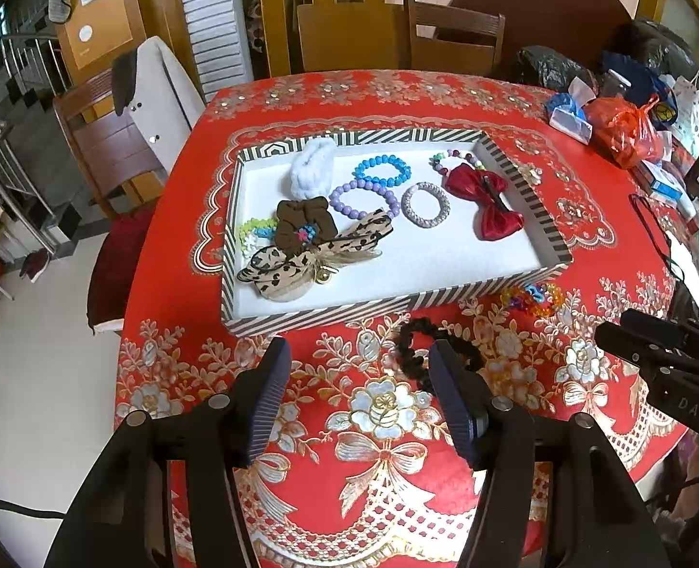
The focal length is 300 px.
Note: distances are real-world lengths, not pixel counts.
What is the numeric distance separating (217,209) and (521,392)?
36.9 cm

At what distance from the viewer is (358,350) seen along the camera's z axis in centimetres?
23.6

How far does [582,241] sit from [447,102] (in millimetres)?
353

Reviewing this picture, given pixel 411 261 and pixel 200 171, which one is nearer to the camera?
pixel 411 261

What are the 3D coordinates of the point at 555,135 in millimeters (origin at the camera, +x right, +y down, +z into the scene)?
(414, -297, 433)

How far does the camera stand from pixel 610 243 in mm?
295

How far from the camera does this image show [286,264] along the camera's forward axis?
9.62 inches

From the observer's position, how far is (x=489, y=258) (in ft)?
0.909

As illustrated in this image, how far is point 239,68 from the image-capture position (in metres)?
0.829

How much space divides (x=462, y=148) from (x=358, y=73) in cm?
34.0

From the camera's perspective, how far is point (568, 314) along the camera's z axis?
0.246 metres

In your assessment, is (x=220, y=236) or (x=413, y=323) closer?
(x=413, y=323)

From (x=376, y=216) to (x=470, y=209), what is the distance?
13.3 centimetres

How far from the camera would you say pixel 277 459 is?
0.628 feet

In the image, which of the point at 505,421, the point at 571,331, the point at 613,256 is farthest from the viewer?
the point at 613,256

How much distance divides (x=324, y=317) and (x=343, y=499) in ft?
0.466

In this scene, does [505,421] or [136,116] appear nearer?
[505,421]

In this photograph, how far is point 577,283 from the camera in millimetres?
264

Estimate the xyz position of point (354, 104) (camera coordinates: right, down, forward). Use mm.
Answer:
(6, -306, 440)

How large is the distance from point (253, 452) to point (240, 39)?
3.961 ft

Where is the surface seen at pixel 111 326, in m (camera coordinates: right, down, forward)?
(-0.616, 0.113, 0.577)

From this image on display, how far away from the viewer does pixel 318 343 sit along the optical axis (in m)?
0.239

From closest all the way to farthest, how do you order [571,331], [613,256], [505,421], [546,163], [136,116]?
[505,421] < [571,331] < [613,256] < [546,163] < [136,116]
